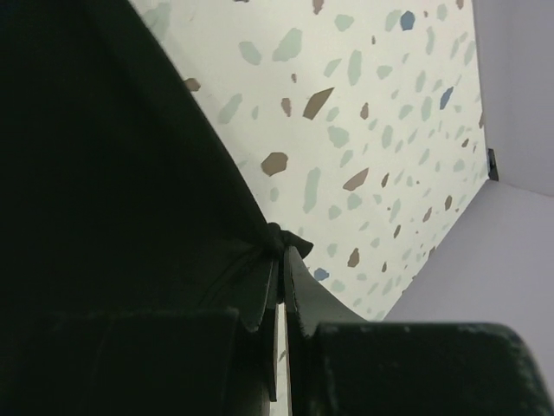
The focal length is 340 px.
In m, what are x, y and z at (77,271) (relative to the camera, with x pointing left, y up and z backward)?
(0.105, -0.030, -0.172)

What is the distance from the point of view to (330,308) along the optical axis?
0.278 ft

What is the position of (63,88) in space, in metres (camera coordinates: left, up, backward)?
(0.093, 0.052, -0.141)

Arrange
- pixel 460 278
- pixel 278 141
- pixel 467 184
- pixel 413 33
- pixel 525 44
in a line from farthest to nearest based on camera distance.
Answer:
pixel 460 278 → pixel 467 184 → pixel 525 44 → pixel 413 33 → pixel 278 141

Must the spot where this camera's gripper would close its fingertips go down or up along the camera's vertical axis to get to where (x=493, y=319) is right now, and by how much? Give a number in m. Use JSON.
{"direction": "down", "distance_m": 0.101}

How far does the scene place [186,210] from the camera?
186mm

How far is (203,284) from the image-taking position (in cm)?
19.5

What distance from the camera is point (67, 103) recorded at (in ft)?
0.474

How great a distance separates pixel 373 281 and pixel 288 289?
0.818ft

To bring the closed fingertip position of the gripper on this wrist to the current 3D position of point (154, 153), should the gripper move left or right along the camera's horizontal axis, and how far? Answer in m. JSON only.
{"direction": "left", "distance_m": 0.064}

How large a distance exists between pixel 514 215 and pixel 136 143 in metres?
0.457

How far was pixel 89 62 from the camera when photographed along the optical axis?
0.473 feet

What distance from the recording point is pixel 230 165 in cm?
18.2

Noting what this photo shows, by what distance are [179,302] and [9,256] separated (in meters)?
0.084

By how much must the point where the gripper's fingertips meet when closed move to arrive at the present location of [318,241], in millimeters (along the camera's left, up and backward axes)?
(-27, -3, -105)

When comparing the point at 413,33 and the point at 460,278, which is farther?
the point at 460,278

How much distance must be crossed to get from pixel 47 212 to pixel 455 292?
0.420m

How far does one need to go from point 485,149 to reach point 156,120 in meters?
0.360

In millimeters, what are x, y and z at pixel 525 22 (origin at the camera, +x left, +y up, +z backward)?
(-204, 162, -285)

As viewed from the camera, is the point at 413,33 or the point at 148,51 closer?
the point at 148,51

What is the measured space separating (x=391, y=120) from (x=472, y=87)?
117 millimetres

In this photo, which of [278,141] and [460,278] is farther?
[460,278]

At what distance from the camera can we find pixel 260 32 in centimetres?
16.7

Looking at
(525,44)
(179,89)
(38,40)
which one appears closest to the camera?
(38,40)

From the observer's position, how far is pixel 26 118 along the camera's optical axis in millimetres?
137

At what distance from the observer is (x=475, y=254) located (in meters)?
0.427

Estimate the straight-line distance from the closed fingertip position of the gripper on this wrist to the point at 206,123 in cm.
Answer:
7.6
